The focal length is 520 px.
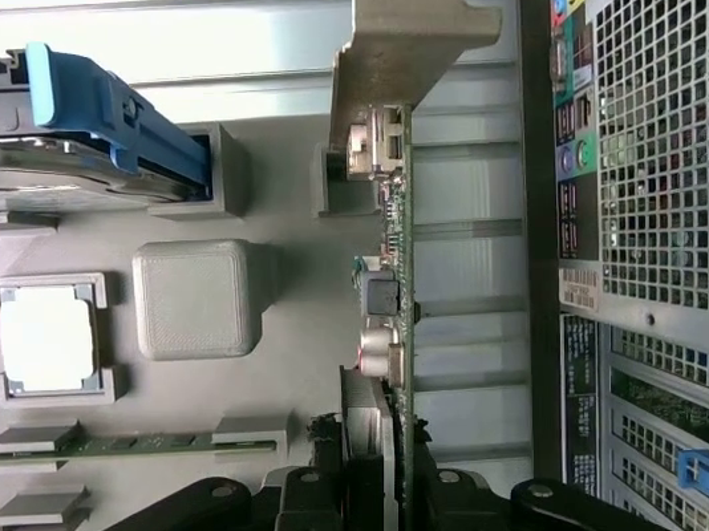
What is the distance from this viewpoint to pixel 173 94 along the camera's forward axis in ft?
0.864

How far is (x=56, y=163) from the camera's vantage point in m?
0.127

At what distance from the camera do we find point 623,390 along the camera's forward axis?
0.790 feet

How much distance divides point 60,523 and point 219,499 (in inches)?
7.95

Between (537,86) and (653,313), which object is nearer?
(653,313)

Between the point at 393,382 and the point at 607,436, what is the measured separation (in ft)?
0.573

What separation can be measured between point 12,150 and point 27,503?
217mm

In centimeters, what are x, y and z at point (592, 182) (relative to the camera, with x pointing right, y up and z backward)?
(9.9, 3.5, -22.2)

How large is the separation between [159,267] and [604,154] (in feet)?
0.577

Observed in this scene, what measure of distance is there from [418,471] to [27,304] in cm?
21.4

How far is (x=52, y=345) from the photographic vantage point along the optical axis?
0.243 metres

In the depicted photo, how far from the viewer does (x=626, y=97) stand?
0.635ft

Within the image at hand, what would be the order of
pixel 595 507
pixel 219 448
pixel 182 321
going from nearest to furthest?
pixel 595 507 < pixel 182 321 < pixel 219 448

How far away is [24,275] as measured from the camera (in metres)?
0.256

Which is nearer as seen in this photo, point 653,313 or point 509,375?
point 653,313

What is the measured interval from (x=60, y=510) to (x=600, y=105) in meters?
0.303

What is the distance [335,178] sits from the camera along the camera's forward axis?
0.239 m

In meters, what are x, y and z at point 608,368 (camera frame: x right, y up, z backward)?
(0.122, -0.050, -0.252)

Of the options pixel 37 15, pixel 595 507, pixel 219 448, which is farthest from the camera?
pixel 37 15

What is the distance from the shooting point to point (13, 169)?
0.401 ft

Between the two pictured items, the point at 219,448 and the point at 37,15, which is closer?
the point at 219,448

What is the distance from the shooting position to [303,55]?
0.866ft

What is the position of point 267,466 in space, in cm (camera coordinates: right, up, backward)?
(-4.5, -10.3, -26.3)
